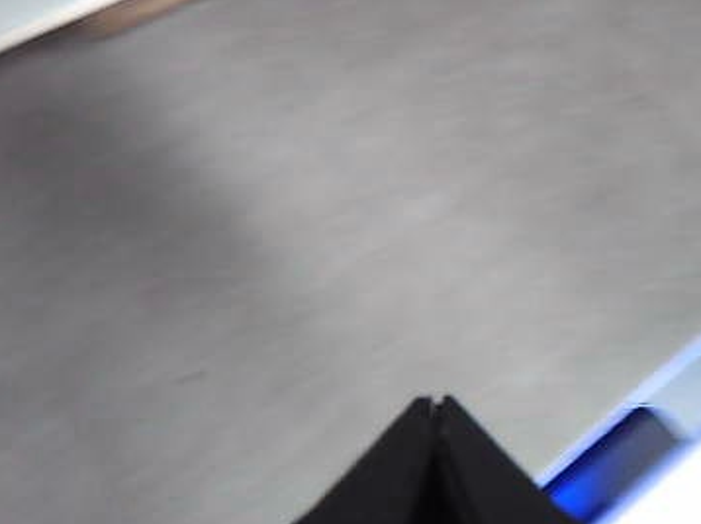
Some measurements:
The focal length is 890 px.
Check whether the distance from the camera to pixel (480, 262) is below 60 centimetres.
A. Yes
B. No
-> A.
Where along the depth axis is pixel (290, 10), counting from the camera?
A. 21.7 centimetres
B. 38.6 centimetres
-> B.
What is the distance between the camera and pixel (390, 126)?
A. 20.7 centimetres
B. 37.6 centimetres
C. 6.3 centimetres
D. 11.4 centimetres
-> B.
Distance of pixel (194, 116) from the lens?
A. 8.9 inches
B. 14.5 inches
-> B.
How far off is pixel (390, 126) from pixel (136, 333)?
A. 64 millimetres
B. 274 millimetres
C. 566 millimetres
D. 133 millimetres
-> D.
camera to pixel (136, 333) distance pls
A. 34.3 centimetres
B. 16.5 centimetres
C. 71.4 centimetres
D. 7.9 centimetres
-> A.
